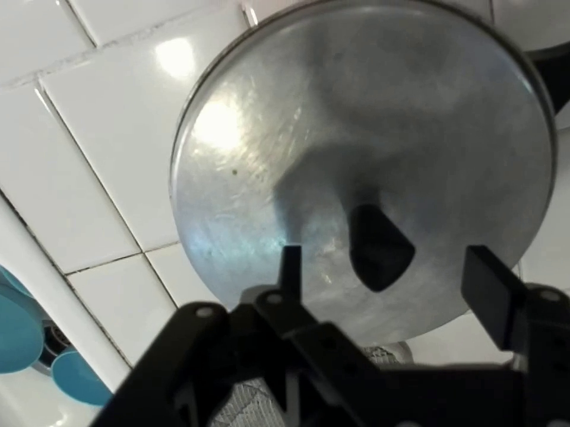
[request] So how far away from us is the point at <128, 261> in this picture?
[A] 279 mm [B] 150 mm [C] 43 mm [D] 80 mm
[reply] A
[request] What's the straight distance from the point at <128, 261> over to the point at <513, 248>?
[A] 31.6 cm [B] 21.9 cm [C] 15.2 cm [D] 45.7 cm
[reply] B
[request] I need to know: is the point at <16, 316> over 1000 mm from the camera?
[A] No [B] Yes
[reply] A
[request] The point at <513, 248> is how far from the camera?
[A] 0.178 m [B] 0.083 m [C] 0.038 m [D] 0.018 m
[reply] A
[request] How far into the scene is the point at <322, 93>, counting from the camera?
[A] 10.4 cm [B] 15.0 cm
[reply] B
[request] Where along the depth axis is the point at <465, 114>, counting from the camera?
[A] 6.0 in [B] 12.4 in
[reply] A
